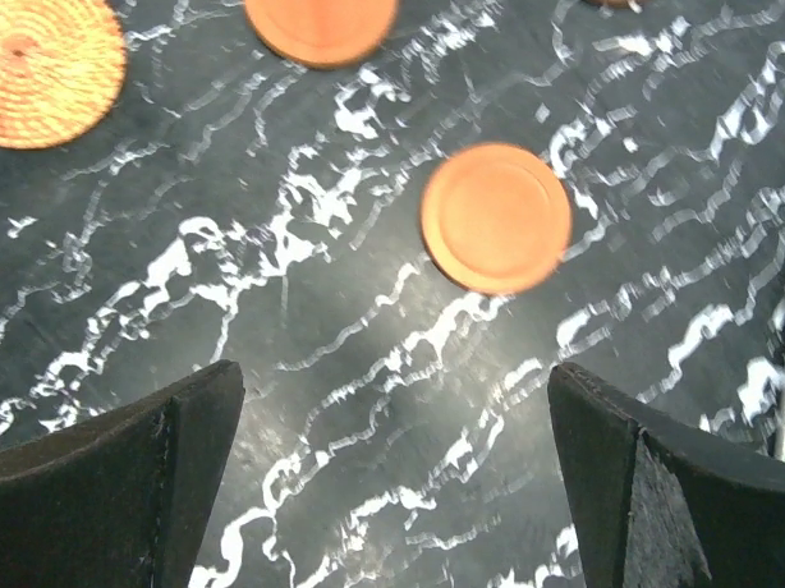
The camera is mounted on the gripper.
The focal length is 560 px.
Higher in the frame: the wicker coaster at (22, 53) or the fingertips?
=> The wicker coaster at (22, 53)
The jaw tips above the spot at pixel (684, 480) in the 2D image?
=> Yes
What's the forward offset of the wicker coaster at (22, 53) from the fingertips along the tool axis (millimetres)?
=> 226 millimeters
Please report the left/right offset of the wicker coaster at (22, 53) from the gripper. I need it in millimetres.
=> Left: 212 millimeters
